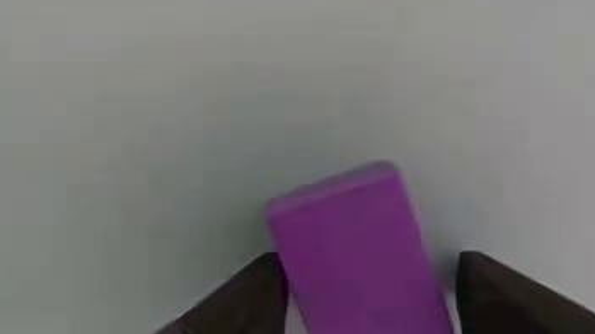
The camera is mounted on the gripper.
How far from the point at (500, 55) is the purple block at pixel (372, 316)?
Options: 5.0 cm | 2.2 cm | 3.3 cm
5.0 cm
Any idea how far the point at (82, 261) is from the point at (323, 196)?
Options: 2.2 cm | 0.5 cm | 1.1 cm | 4.3 cm
4.3 cm
In this picture, how far from the camera is the point at (323, 196)?
Options: 8.9 cm | 5.6 cm
8.9 cm
